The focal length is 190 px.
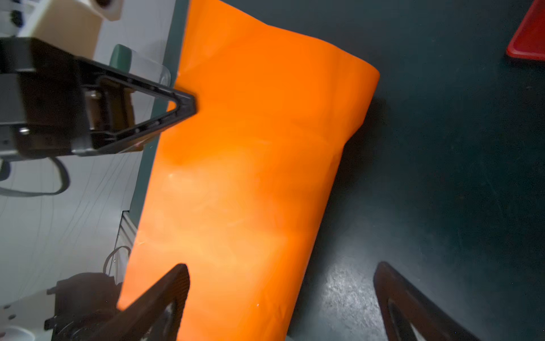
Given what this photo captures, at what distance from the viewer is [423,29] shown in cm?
17.6

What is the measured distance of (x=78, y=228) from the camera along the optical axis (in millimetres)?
534

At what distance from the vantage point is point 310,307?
0.20m

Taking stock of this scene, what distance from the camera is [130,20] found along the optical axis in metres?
0.52

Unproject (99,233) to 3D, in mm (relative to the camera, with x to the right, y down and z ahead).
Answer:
(-543, 194, 571)

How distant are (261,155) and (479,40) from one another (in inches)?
7.64

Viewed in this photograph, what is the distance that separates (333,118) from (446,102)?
0.10m

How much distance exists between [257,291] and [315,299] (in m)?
0.07

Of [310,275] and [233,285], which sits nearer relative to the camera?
[233,285]

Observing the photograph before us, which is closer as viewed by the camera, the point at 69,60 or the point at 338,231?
the point at 69,60

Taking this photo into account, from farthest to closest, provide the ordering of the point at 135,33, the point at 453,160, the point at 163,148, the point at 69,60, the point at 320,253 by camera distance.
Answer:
the point at 135,33, the point at 320,253, the point at 163,148, the point at 453,160, the point at 69,60

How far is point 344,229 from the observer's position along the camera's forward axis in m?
0.19

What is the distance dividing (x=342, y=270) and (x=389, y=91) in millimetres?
172

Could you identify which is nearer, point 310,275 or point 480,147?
point 480,147

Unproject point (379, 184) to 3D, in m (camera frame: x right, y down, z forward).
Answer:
(0.093, 0.018, 0.180)

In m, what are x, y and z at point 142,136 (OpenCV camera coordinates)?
(-0.111, -0.021, 0.153)

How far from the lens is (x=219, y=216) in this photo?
17.1cm

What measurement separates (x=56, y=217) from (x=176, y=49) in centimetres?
51.6

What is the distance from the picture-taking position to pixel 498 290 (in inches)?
5.05

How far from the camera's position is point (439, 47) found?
167mm

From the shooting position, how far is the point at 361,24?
21.3 centimetres

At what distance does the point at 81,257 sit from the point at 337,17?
2.779 ft

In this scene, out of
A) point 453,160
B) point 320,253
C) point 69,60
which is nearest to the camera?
point 69,60
